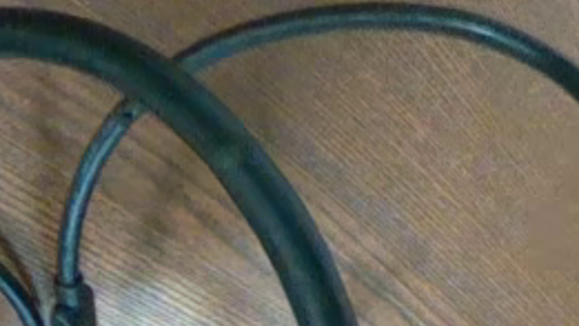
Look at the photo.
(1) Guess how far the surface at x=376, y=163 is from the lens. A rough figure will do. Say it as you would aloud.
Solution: twenty-eight centimetres
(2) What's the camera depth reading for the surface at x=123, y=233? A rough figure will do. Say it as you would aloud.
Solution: twenty-four centimetres
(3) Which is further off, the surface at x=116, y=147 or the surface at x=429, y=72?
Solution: the surface at x=429, y=72
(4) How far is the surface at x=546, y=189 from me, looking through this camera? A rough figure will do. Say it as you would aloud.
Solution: thirty-two centimetres
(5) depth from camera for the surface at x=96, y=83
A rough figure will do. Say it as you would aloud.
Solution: twenty-three centimetres
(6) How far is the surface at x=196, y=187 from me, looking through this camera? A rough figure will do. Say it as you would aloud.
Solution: twenty-five centimetres
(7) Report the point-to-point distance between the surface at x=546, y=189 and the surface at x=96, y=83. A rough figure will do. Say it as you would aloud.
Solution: twenty centimetres
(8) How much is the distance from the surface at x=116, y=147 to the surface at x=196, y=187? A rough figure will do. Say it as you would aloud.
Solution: three centimetres
